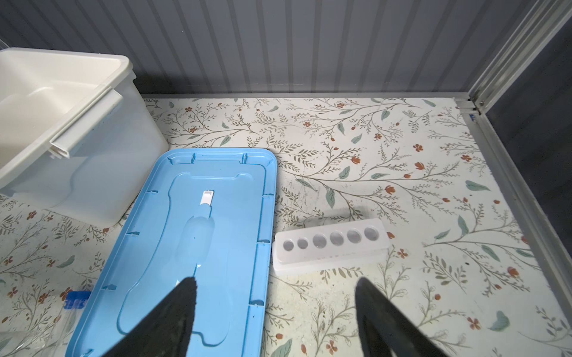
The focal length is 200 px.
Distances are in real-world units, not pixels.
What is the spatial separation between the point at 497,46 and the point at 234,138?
54.4 centimetres

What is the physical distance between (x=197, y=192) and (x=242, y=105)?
0.236m

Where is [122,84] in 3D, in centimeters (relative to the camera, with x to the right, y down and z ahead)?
(-22.8, -12.4, 29.9)

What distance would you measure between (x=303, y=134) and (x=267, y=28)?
0.221 metres

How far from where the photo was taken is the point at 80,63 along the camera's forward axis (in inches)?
13.32

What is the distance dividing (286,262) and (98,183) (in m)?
0.299

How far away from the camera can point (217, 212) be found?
339 mm

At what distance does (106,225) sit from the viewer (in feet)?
1.108

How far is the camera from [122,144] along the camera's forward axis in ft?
1.062

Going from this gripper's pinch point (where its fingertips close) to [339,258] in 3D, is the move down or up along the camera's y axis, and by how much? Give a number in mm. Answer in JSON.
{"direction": "down", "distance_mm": 45}

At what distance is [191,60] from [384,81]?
1.542ft

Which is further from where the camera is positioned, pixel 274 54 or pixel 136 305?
pixel 274 54

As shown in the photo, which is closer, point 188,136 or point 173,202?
point 173,202

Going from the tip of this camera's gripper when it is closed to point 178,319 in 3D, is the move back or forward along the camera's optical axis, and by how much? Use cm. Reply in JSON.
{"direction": "back", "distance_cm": 1.7}

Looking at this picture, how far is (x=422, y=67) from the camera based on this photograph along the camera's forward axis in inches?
17.16

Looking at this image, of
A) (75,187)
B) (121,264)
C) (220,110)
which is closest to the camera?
(75,187)

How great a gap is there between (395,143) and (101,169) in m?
0.497

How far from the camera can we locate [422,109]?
41.8 cm

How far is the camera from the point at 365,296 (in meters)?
0.083

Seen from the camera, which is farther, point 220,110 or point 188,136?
point 220,110

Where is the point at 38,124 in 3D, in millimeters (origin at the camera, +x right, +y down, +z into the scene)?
(-513, -100, 432)

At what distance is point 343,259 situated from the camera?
0.244 metres

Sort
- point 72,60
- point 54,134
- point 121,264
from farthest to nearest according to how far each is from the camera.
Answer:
point 72,60
point 121,264
point 54,134

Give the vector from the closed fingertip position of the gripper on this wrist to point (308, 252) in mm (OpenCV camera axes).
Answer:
(41, 41, 154)

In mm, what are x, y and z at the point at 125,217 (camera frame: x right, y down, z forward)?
(-268, 73, 359)

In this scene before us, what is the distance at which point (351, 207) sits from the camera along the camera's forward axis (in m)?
0.325

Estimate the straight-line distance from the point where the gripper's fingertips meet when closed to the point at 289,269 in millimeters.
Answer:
185
